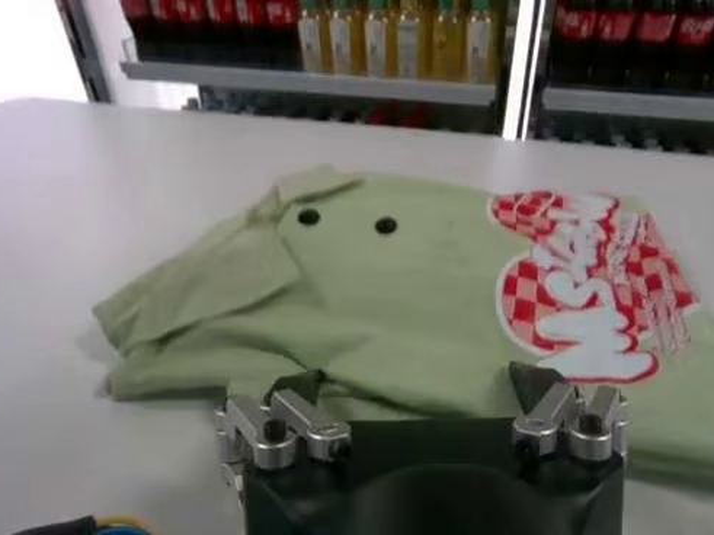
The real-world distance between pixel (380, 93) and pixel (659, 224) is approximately 80.0 centimetres.
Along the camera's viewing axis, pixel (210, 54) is 114.7 centimetres out.
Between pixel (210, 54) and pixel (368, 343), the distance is 110.6 centimetres.
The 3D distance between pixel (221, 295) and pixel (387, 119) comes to 100.3 centimetres.
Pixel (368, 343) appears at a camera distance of 23.6 centimetres.
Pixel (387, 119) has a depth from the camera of 117.8 centimetres.
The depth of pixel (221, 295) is 25.8 centimetres.
